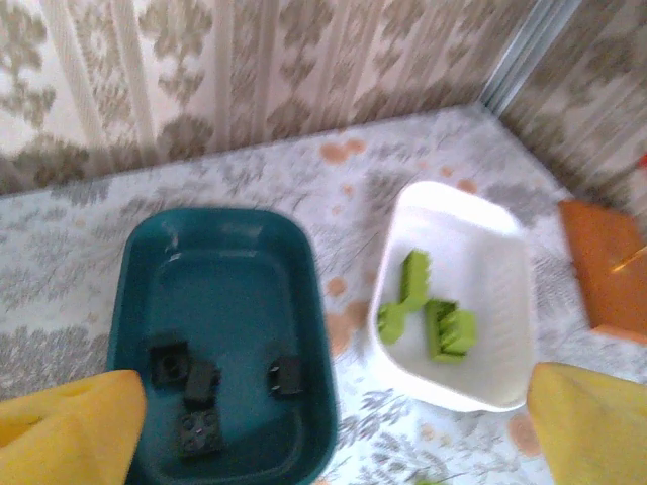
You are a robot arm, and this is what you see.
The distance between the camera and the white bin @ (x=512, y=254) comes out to 46 cm.
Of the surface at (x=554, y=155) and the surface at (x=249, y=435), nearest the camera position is the surface at (x=249, y=435).
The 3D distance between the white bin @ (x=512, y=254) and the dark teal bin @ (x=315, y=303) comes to 26 cm.
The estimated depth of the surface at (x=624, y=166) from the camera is 60 cm.
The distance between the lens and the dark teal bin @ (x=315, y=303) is 34 cm.
